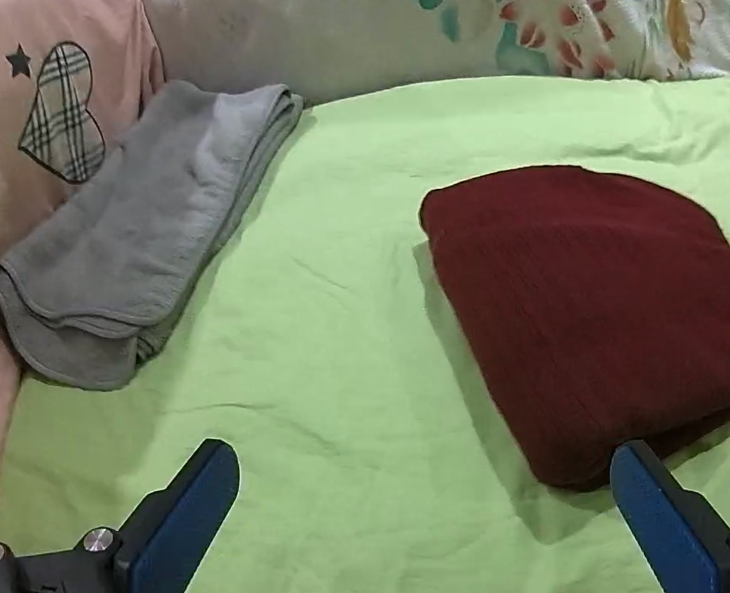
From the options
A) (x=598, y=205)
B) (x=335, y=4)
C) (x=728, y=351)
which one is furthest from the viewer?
(x=335, y=4)

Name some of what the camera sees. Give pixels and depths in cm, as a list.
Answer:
- folded grey cloth (142, 239): 45.8 cm
- lime green sheet (361, 407): 29.8 cm
- dark red garment (609, 312): 22.3 cm

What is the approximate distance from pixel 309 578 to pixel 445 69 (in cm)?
66.7

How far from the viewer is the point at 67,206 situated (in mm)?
505

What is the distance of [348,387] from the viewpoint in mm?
314

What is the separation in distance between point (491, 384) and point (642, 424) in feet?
0.29

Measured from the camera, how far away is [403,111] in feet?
1.95

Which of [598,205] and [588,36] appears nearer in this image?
[598,205]

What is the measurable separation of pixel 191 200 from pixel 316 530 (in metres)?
0.41

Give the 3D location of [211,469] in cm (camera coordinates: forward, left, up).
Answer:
(10.4, 4.0, -4.3)

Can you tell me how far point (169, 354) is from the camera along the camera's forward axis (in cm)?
39.0

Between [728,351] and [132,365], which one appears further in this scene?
[132,365]

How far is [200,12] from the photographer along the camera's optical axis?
0.59 meters

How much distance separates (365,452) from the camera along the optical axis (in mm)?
271

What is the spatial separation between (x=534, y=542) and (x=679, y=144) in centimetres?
51.3

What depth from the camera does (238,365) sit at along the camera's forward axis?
359 millimetres

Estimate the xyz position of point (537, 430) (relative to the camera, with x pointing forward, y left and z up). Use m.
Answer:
(0.204, -0.084, -0.067)

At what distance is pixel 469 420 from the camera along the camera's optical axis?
270 mm
